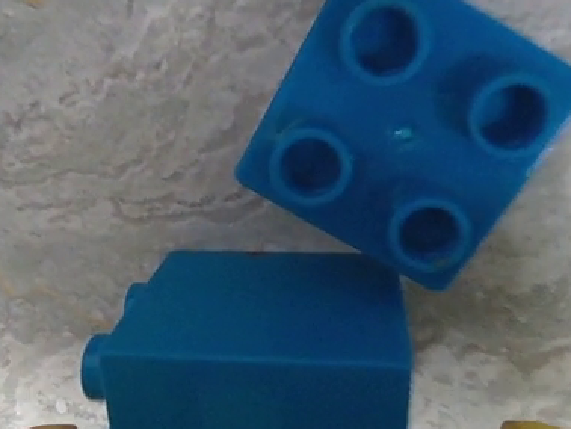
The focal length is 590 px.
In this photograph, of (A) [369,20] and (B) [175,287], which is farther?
(B) [175,287]

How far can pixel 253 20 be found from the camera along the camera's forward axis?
0.285 feet

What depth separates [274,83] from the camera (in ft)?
0.29

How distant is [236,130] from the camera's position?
0.09m

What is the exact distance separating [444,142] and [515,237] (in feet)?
0.10

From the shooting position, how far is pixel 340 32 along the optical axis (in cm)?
6.8

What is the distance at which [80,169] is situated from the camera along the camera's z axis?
9.8cm

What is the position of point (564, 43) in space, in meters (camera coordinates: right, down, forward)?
(0.039, -0.024, 0.083)

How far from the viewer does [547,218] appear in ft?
0.30

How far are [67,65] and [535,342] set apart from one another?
0.09m

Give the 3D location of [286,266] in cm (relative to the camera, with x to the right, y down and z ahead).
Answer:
(0.0, 0.8, 9.4)

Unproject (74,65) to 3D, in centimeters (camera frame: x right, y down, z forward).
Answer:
(-3.3, -2.3, 9.2)

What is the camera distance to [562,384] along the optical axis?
0.332ft

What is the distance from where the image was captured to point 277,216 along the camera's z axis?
0.10 metres

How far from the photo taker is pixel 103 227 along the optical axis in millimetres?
101

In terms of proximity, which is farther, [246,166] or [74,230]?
[74,230]

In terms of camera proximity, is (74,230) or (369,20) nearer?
(369,20)

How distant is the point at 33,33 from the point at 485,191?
2.77 inches

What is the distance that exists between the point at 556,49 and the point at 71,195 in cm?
7.8
